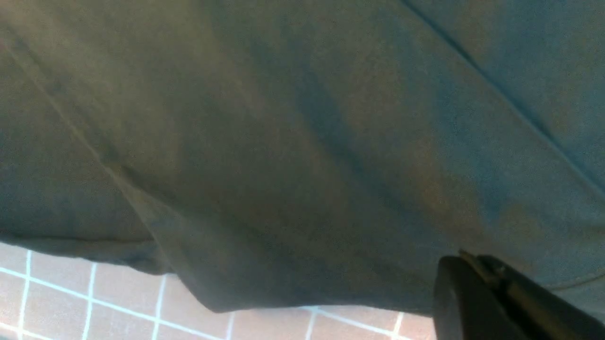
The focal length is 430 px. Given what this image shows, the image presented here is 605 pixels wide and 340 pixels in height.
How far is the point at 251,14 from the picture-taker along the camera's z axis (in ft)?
0.744

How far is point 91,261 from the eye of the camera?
27.3 cm

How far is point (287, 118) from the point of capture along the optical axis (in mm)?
234

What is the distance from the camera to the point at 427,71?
0.217m

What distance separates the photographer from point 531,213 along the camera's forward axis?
21.8cm

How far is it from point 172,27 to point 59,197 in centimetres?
12.9

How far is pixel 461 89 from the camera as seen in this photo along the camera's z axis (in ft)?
0.707

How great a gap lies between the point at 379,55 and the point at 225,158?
0.101 meters

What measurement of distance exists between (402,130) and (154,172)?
14.4cm

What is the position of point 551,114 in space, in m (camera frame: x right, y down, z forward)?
(0.117, -0.031, 0.211)

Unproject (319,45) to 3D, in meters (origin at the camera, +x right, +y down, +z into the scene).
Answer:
(0.004, -0.069, 0.223)

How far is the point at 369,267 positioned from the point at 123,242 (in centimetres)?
15.1

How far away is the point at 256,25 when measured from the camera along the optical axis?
0.227m

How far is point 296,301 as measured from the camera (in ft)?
0.822

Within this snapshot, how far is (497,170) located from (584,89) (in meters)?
0.054

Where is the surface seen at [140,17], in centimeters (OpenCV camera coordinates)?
(-9.5, -8.9, 23.8)

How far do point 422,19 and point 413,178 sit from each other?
80mm

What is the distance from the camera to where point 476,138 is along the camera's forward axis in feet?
0.716
